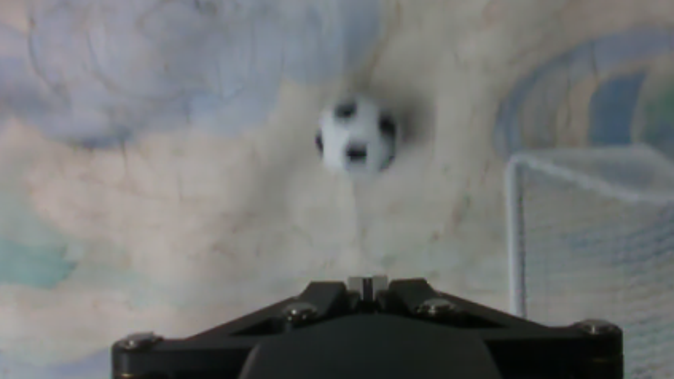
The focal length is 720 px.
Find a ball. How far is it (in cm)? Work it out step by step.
Position in the image: (360, 129)
Edge pixels: (316, 134), (399, 134)
Size in pixels = 399 - 316 = 83 px
Real size ≈ 3.6 cm
Distance from the camera = focal length · real size / size in pixels = 720 · 3.6 / 83 = 31.2 cm
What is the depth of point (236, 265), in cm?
32.0
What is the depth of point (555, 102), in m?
0.305
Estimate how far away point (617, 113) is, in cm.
30.5
